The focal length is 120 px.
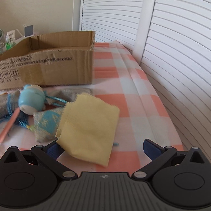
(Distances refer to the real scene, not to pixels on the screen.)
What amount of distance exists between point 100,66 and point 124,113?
0.528 ft

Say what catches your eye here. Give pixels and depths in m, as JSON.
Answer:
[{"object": "yellow cloth", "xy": [89, 128], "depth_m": 0.144}]

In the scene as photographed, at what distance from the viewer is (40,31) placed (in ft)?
2.457

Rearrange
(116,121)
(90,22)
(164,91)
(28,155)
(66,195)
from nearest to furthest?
1. (66,195)
2. (28,155)
3. (116,121)
4. (164,91)
5. (90,22)

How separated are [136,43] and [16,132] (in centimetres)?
41.9

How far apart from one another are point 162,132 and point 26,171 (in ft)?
0.588

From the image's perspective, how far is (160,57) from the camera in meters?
0.311

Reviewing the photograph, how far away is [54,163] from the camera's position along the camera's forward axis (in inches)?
2.70

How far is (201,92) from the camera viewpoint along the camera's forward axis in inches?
8.89

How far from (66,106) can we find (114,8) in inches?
21.92

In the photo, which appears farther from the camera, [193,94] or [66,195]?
[193,94]

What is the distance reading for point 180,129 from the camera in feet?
1.022

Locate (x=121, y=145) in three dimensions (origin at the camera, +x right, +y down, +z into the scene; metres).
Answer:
(0.020, 0.051, 0.151)

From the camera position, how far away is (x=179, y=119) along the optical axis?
1.017ft

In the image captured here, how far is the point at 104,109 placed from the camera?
16.7cm

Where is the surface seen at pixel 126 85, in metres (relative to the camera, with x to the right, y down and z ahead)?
(0.044, -0.041, 0.244)

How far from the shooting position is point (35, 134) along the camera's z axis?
0.471 feet

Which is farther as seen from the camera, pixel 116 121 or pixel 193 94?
pixel 193 94
